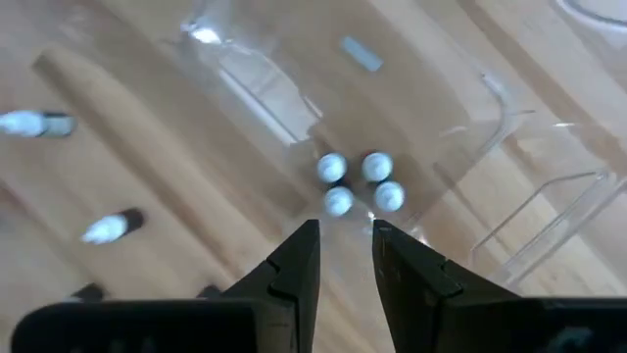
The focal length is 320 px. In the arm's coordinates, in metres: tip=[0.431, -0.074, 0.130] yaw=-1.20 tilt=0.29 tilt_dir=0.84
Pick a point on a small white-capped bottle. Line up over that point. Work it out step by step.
Small white-capped bottle: pixel (390, 191)
Spot straight below the gripper: (356, 185)
Offset right in the image: about 0.022 m
Offset up in the image: about 0.001 m
Image right, in the arm's axes = (cos(yaw), sin(yaw)) = (cos(-1.20), sin(-1.20)) = (0.362, -0.932)
Image up, in the arm's axes = (-sin(yaw), cos(yaw)) = (0.932, 0.362)
Move = offset right * image right + offset up * image up = 0.022 * (0.362, -0.932) + 0.001 * (0.932, 0.362) = (0.009, -0.020) m
New position = tip + move = (0.431, -0.074) + (0.009, -0.020) = (0.440, -0.094) m
Length of the move = sqrt(0.009^2 + (-0.020)^2) = 0.022 m
Lined up to begin with (within 0.02 m)? 0.022 >= 0.02, so no
